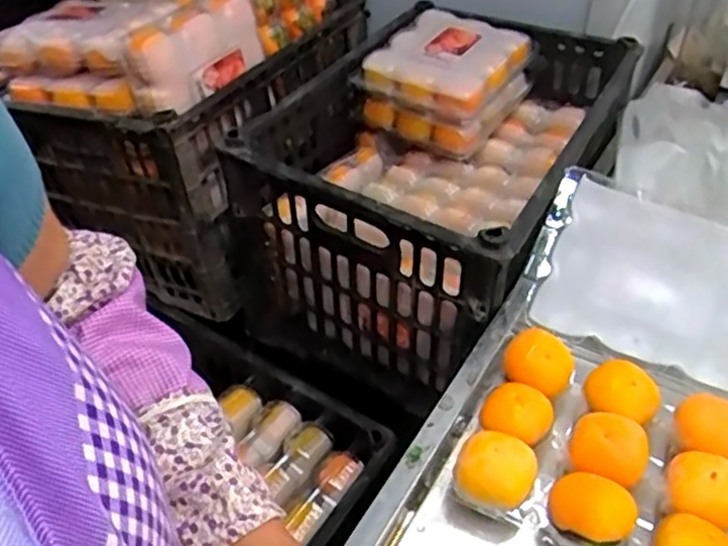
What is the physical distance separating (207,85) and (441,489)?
0.553 metres

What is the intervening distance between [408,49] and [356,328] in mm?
372

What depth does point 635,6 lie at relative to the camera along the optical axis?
2.956 ft

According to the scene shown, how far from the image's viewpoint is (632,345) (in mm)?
591

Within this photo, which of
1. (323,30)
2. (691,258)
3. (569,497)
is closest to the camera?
(569,497)

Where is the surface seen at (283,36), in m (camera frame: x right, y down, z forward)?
(-0.113, -0.333, 0.950)

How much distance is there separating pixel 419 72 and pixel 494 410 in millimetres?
459

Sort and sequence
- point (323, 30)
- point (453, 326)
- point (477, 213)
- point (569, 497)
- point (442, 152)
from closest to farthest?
1. point (569, 497)
2. point (453, 326)
3. point (477, 213)
4. point (442, 152)
5. point (323, 30)

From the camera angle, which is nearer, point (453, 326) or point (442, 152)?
point (453, 326)

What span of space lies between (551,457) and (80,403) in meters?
0.377

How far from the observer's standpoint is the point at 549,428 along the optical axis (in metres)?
0.516

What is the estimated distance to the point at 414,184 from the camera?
33.26 inches

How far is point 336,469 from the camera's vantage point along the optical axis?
2.463 ft

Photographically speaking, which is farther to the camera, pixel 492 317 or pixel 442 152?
pixel 442 152

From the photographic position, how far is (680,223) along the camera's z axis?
0.607m

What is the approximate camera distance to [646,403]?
517mm

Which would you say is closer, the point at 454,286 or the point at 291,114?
the point at 454,286

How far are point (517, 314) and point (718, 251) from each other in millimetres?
182

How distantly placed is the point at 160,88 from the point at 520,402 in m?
0.531

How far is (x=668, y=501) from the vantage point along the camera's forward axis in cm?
46.4

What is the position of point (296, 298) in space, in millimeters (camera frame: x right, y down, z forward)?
(-81, 31, 819)

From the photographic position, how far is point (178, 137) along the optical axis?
2.498ft

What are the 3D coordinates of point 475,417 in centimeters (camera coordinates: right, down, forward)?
(8.7, 11.3, 52.7)
